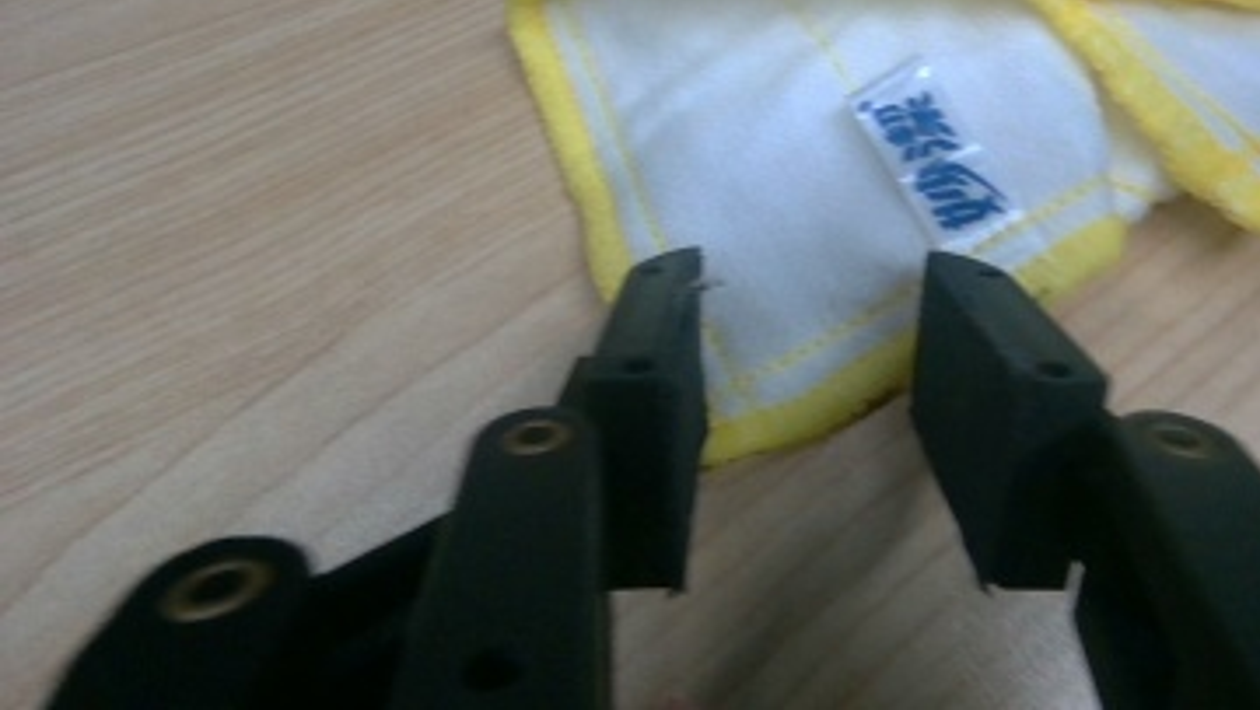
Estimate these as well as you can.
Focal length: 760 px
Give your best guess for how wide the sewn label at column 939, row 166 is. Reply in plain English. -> 1.2 centimeters, roughly.
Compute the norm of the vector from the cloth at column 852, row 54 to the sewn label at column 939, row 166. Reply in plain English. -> Around 2.6 centimeters, point to point.
